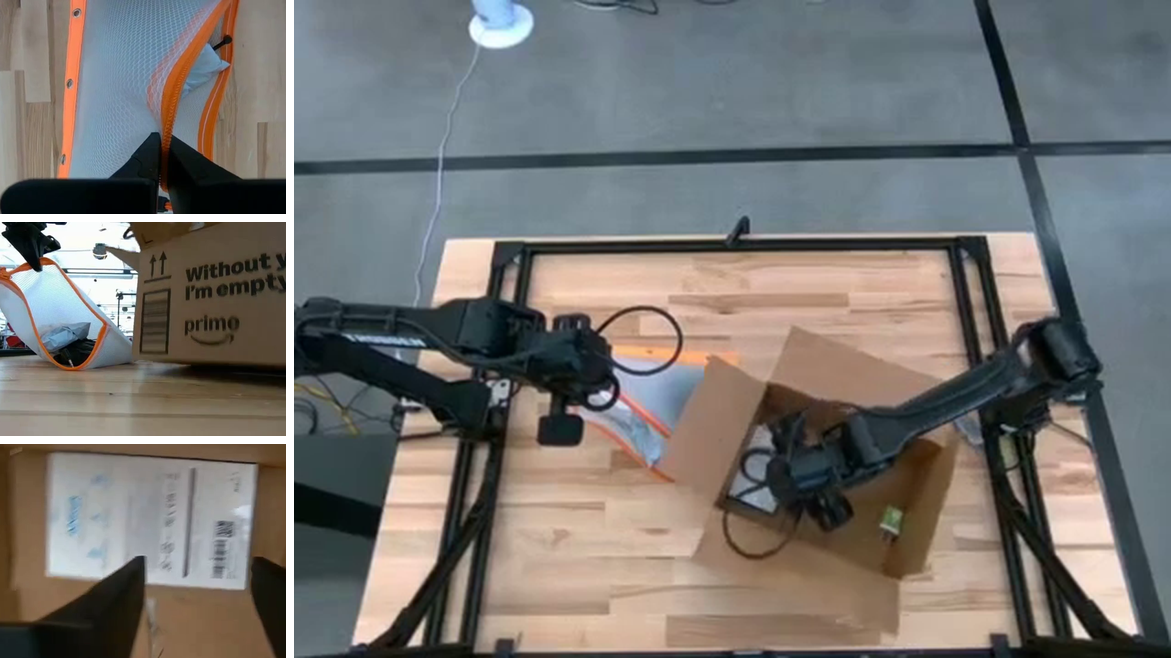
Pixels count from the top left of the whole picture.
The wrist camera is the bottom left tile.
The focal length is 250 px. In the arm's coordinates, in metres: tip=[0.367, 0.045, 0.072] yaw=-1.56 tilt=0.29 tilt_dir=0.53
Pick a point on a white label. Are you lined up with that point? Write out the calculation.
White label: pixel (150, 523)
Spot straight below the gripper: (205, 539)
Gap right in the picture ~ -0.040 m
Gap up in the picture ~ 0.010 m
Picture right, in the arm's axes = (cos(yaw), sin(yaw)) = (cos(-1.56), sin(-1.56)) = (0.011, -1.000)
Picture up, in the arm's axes = (-sin(yaw), cos(yaw)) = (1.000, 0.011)
Move = gap right * picture right + gap up * picture up = -0.040 * (0.011, -1.000) + 0.010 * (1.000, 0.011) = (0.010, 0.040) m
Goal = tip + move = (0.367, 0.045) + (0.010, 0.040) = (0.377, 0.085) m
Length of the move = sqrt(0.010**2 + 0.040**2) = 0.041 m
Lined up (within 0.02 m)? 0.041 >= 0.02, so no
